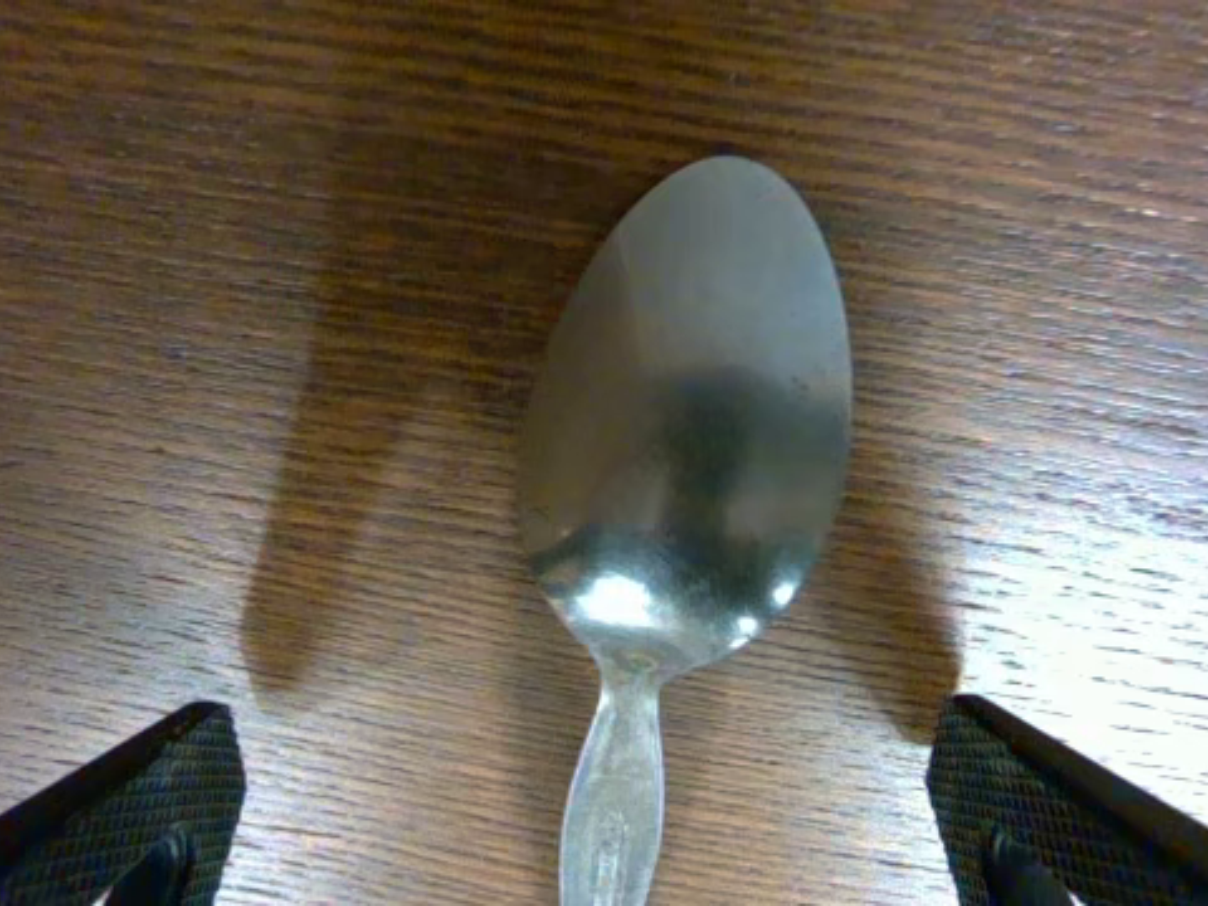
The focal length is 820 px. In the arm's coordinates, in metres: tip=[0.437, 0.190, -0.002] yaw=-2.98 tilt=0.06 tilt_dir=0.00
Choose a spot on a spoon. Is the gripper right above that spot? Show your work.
Spoon: at (685, 436)
Going straight down, the gripper lands at: (583, 743)
Gap right in the picture ≈ 0.009 m
Gap up in the picture ≈ 0.044 m
Picture right, in the arm's axes = (cos(yaw), sin(yaw)) = (cos(-2.98), sin(-2.98)) = (-0.987, -0.161)
Picture up, in the arm's axes = (-sin(yaw), cos(yaw)) = (0.161, -0.987)
Move = gap right × picture right + gap up × picture up = 0.009 × (-0.987, -0.161) + 0.044 × (0.161, -0.987) = (-0.002, -0.045) m
New position = tip + move = (0.437, 0.190) + (-0.002, -0.045) = (0.435, 0.145) m
Distance to move = √((-0.002)² + (-0.045)²) = 0.045 m
Lined up (within 0.02 m)? 0.045 ≥ 0.02, so no
